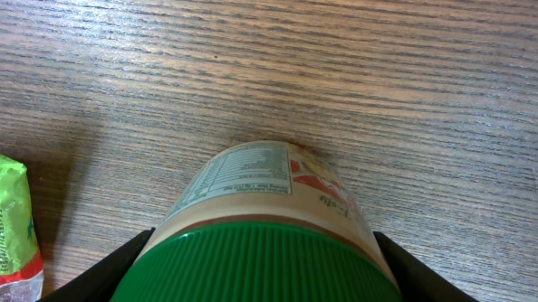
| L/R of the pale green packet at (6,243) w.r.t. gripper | left |
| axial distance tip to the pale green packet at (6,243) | 0.016 m |
